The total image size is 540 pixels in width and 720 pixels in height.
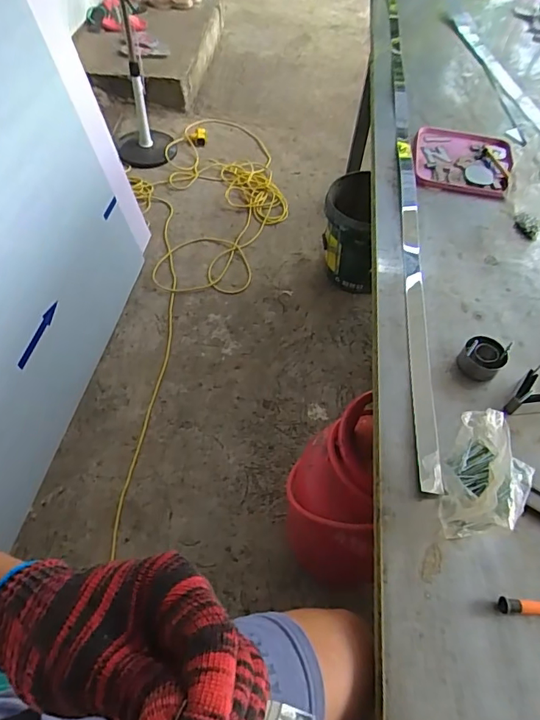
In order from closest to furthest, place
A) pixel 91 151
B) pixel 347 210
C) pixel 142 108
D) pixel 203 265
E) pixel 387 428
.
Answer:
pixel 387 428 < pixel 91 151 < pixel 347 210 < pixel 203 265 < pixel 142 108

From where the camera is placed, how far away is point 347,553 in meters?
1.127

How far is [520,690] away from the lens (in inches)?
16.75

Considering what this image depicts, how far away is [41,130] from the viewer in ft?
4.064

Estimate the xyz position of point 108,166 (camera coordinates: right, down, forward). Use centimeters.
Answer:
(-55.0, -65.7, 161.1)

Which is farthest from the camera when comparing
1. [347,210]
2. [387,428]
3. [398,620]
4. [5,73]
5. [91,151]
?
[347,210]

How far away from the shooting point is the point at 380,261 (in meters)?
0.759

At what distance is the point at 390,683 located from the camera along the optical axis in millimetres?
426

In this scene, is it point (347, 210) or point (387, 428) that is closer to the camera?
point (387, 428)

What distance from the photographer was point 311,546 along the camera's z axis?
1172 mm

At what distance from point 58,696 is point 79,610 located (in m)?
0.032

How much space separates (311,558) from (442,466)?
28.49 inches

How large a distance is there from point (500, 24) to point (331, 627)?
184.0cm

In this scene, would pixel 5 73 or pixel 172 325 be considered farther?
pixel 172 325

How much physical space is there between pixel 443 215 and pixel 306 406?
2.515 feet

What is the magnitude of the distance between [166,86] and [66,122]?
1372mm

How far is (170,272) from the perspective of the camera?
1.773 m

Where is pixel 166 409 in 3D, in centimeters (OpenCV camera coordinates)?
(-31.7, 15.0, 144.8)

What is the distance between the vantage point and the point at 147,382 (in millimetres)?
1472

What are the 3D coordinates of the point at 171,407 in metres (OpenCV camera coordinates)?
(-0.302, 0.145, 1.454)

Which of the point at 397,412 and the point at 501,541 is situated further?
the point at 397,412

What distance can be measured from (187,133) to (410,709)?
95.33 inches

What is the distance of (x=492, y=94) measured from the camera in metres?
1.096
